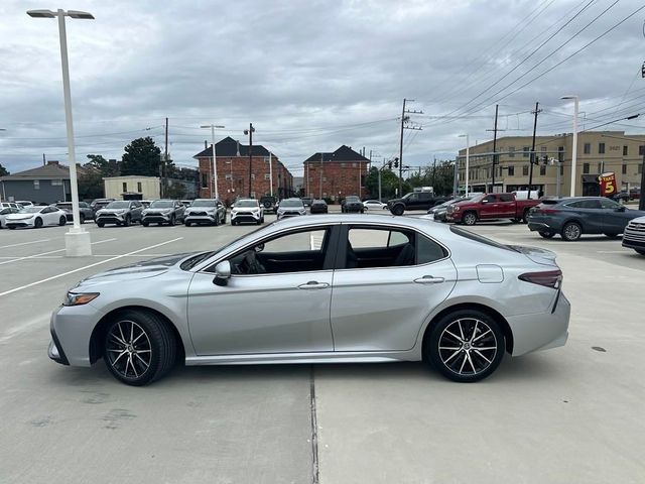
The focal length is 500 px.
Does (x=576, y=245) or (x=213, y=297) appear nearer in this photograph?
(x=213, y=297)

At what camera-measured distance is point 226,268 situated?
4145 mm

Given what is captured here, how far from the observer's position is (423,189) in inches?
2330

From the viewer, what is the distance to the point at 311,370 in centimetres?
471

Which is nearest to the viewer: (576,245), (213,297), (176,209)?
(213,297)

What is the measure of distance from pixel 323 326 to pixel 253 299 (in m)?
0.64

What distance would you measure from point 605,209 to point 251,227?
17416 millimetres

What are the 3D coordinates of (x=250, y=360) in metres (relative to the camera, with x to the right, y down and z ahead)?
(-0.63, 1.04, 4.38)

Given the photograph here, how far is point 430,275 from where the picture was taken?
14.2 ft

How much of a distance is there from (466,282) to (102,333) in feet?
10.6

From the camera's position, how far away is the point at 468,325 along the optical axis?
4.36 m

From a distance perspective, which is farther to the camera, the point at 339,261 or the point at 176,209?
the point at 176,209

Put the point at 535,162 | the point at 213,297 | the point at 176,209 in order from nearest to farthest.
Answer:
the point at 213,297 < the point at 176,209 < the point at 535,162

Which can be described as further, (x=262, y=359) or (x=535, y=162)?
(x=535, y=162)

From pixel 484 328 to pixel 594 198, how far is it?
15919 millimetres

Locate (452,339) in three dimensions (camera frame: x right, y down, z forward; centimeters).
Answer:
(114, 86, 439)

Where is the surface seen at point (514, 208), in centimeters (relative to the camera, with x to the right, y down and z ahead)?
(1073, -189, 2784)

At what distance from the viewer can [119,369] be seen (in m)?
4.41

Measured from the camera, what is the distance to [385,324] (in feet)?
14.2

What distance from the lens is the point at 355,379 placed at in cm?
448

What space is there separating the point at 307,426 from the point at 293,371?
1067 millimetres

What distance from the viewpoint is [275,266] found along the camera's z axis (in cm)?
534

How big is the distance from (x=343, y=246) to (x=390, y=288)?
0.58m
